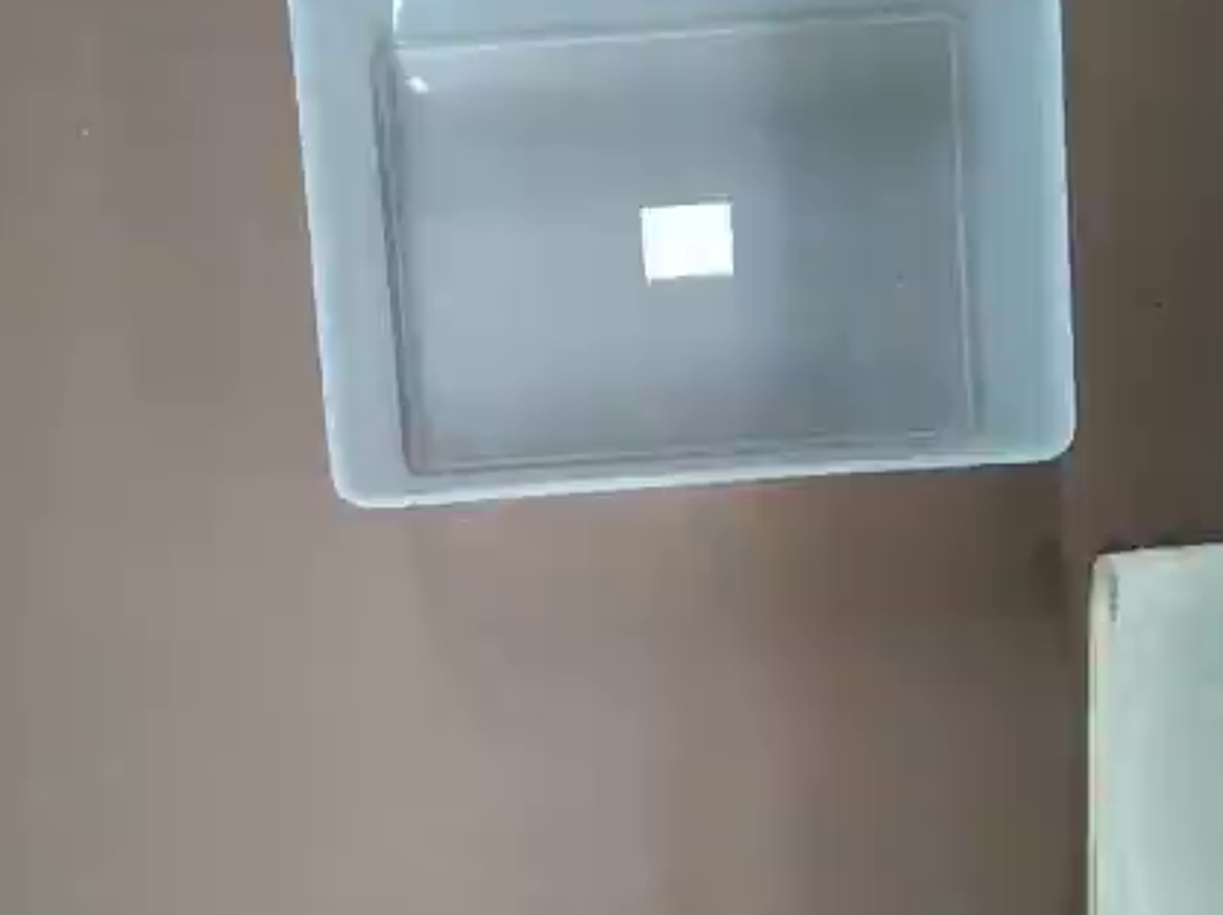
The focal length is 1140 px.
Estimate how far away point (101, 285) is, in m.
0.579
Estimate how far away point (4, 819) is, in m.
0.607
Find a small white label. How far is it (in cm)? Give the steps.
Location: (681, 239)
Edges: (642, 244), (733, 238)
Size in pixels = √((733 - 642)² + (244 - 238)²) = 91 px
Real size ≈ 4.6 cm
Distance = focal length × real size / size in pixels = 1140 × 4.6 / 91 = 57.6 cm
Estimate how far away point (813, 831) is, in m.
0.608
